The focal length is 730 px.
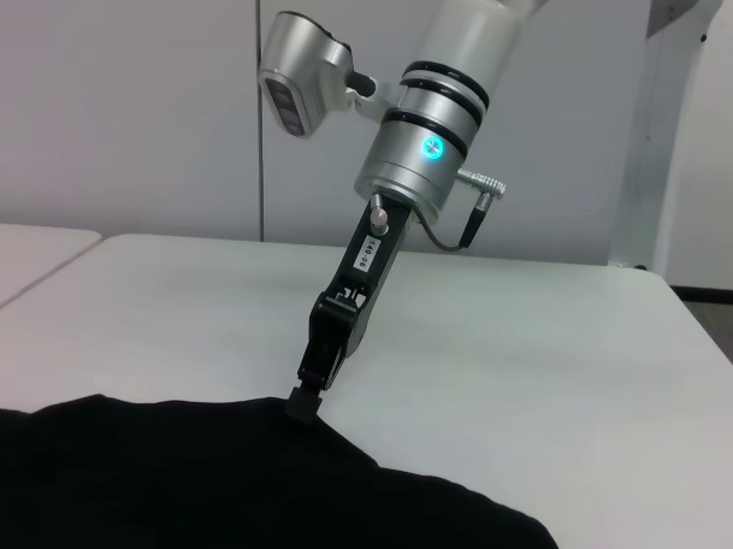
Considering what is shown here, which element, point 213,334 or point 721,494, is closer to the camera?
point 721,494

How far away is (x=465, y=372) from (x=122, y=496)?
0.252 m

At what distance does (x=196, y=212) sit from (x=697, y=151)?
1.664 metres

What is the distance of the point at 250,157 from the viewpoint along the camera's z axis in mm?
794

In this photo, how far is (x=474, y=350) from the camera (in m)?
0.561

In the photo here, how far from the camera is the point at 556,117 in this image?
2.473 feet

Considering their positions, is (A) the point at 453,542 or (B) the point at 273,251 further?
(B) the point at 273,251

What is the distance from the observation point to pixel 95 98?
78.2cm

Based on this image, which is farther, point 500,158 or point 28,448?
point 500,158

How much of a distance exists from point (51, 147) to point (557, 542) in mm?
677

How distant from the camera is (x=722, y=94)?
1.986 meters

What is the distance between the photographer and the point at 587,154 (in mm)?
765

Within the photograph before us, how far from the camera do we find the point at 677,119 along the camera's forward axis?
73.51 inches

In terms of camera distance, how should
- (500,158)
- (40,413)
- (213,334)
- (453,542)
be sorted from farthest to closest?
(500,158) > (213,334) > (40,413) > (453,542)

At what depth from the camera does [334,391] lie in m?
0.493

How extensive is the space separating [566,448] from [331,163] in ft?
1.461

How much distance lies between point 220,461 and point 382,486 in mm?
91

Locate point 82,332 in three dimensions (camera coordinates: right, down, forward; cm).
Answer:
(-22.0, 4.5, 56.7)

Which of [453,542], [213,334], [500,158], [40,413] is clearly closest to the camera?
[453,542]

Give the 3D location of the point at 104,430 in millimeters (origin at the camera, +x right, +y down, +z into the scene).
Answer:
(-152, 91, 425)

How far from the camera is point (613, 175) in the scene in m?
0.771

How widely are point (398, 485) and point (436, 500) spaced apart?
0.90 inches

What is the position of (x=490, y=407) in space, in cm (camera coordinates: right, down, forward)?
(8.1, 8.7, 48.1)
